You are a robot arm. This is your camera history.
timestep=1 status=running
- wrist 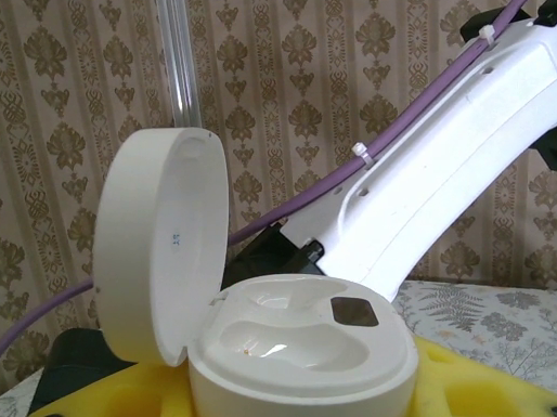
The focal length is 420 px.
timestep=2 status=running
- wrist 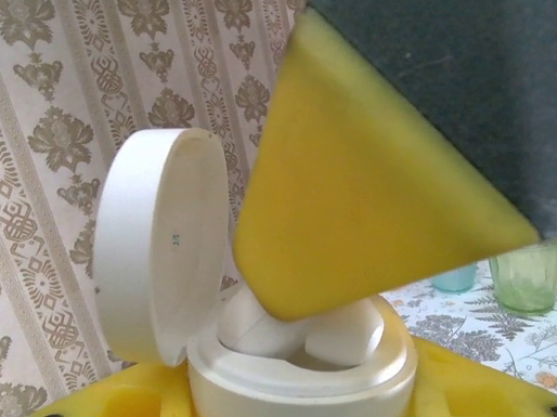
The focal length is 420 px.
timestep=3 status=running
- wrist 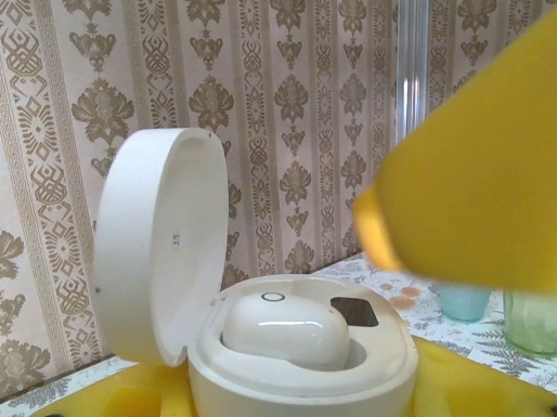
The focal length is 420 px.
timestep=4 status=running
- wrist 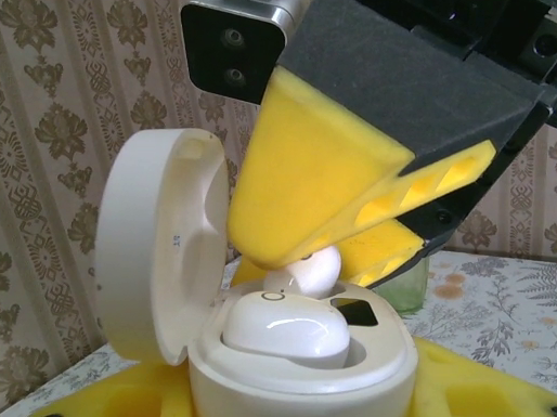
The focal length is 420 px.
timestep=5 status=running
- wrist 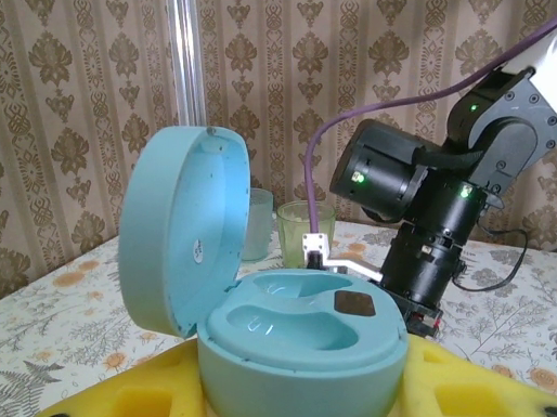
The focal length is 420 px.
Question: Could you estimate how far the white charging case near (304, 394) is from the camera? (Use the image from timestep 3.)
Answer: About 56 mm.

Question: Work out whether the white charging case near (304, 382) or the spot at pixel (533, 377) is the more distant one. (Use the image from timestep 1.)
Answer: The spot at pixel (533, 377).

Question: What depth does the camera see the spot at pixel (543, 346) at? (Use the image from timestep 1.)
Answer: About 523 mm.

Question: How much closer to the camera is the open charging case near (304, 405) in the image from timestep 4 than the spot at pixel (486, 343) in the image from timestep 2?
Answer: 384 mm.

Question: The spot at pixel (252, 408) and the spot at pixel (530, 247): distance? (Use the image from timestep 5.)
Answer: About 772 mm.

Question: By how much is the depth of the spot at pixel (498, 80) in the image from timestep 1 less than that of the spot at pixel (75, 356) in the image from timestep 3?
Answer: 307 mm.

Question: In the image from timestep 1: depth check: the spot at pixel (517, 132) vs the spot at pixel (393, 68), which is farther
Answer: The spot at pixel (393, 68).

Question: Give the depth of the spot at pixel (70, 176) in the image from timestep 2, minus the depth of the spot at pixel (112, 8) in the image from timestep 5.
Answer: -198 mm.

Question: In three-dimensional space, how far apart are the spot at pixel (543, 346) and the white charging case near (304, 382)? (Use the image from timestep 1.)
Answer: About 596 mm.

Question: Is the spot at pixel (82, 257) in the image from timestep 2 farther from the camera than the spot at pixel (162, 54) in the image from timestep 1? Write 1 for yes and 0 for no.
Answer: 0

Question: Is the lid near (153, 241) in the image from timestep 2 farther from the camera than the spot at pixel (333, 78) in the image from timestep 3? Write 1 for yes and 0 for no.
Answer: 0

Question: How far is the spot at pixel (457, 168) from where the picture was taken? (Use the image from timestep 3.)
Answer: About 42 mm.

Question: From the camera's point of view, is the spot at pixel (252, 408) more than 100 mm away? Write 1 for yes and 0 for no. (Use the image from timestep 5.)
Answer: 0

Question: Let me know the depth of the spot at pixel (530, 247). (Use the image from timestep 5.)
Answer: About 704 mm.

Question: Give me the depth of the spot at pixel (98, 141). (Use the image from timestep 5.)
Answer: About 706 mm.

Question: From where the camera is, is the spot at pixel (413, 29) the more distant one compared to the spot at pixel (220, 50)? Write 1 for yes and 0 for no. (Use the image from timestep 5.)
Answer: 0

